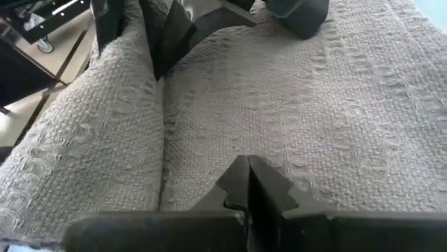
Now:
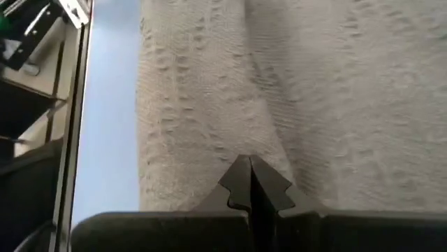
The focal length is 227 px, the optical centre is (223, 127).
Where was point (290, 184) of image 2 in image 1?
on the gripper
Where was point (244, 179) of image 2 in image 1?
on the gripper
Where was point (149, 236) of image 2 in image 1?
on the gripper
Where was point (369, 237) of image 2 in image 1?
on the gripper
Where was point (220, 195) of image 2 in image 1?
on the gripper
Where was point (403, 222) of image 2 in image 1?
on the gripper
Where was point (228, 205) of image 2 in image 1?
on the gripper
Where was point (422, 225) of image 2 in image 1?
on the gripper
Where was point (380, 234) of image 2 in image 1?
on the gripper
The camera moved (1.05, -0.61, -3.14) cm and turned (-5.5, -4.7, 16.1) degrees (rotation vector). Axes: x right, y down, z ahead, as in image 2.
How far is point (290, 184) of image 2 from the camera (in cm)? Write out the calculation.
Same point in image 1: it moves with the camera, so can't triangulate
Depth ≈ 7.4 cm
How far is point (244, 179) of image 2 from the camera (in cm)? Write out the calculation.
Same point in image 1: it moves with the camera, so can't triangulate
Depth ≈ 7.8 cm
